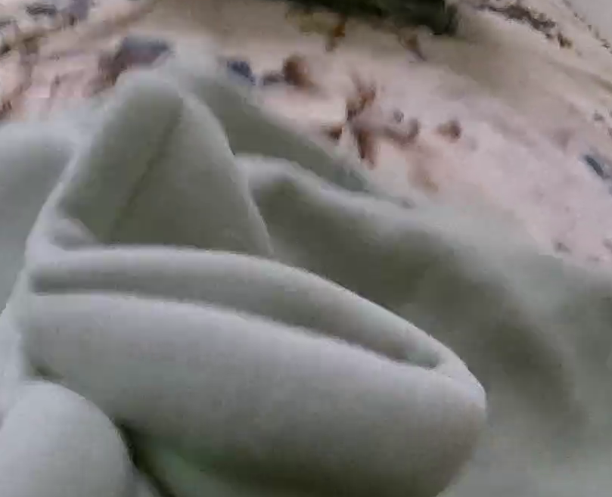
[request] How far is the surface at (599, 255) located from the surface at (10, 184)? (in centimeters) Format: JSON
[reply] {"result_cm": 30}
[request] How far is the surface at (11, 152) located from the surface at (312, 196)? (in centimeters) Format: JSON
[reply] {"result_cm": 12}
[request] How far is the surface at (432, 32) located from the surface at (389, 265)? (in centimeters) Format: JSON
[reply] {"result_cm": 35}
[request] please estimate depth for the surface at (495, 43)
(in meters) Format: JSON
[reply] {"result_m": 0.45}
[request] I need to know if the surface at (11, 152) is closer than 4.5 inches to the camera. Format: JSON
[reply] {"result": false}
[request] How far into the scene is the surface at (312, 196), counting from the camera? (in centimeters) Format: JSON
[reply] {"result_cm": 16}
